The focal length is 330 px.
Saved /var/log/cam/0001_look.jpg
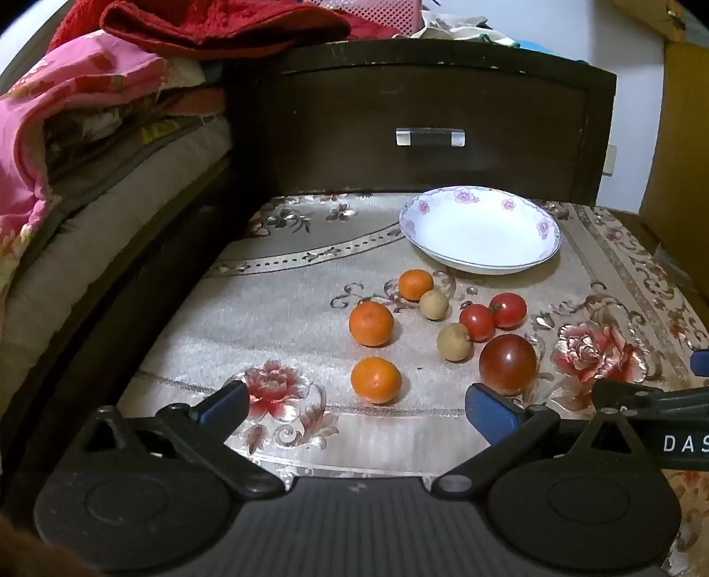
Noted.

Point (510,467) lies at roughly 0.064m from the camera.
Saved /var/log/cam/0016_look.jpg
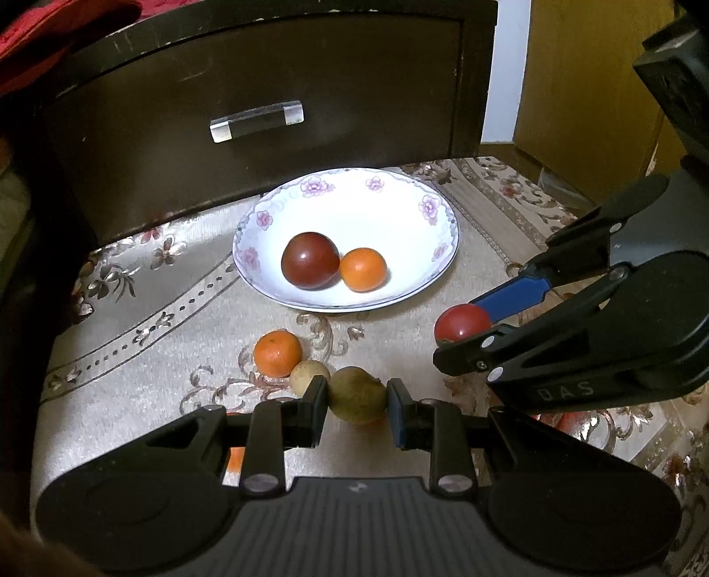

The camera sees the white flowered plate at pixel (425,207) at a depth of 0.281m.
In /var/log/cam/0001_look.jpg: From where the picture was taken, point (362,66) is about 0.332m away.
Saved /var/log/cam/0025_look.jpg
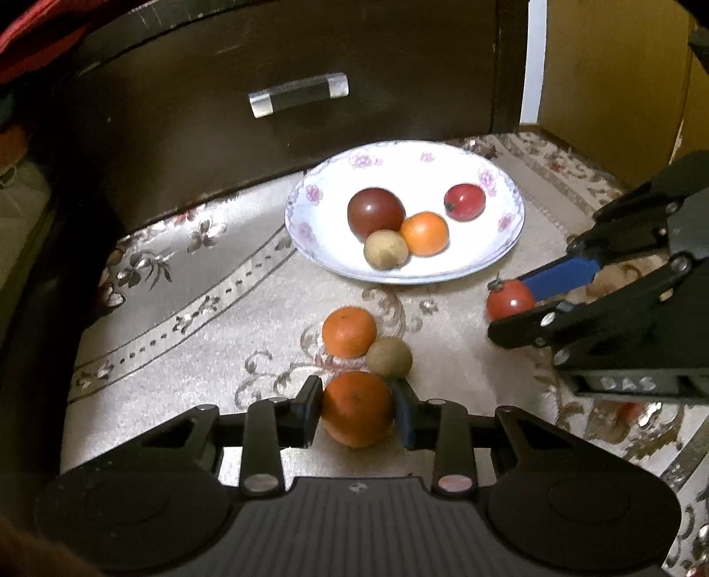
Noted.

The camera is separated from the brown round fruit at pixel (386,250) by 0.205m.
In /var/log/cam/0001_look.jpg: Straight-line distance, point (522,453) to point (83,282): 0.301m.
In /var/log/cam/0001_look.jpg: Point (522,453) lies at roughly 0.067m from the camera.
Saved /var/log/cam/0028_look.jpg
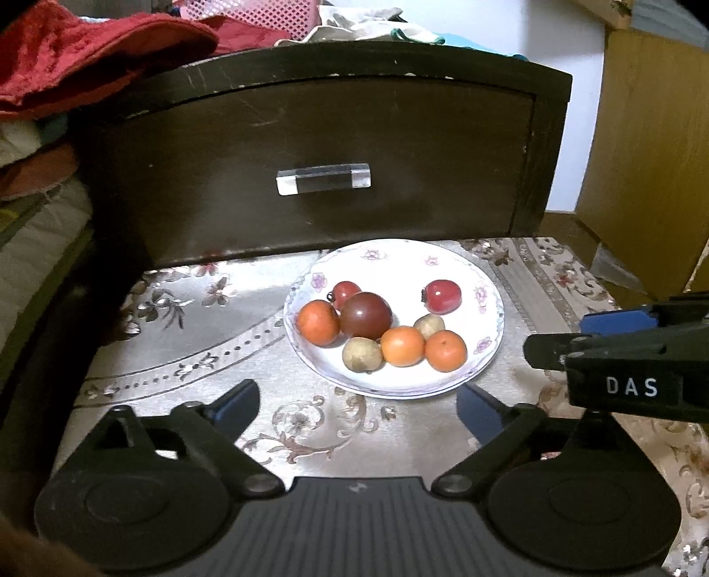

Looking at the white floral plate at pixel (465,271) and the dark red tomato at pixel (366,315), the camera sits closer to the dark red tomato.
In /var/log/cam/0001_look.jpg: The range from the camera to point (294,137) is 0.412m.
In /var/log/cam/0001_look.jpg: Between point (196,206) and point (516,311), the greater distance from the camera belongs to point (196,206).
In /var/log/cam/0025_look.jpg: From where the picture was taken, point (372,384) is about 0.138m away.
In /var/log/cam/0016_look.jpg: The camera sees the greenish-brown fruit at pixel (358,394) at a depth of 0.137m.
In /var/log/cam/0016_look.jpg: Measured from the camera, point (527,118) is 0.725m away.
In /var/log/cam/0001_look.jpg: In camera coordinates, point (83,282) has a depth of 0.200m.
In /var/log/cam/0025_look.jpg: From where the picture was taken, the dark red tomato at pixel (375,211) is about 0.214m away.
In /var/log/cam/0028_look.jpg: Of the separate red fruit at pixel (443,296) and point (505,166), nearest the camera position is the separate red fruit at pixel (443,296).
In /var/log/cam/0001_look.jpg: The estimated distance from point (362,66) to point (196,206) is 0.272m.
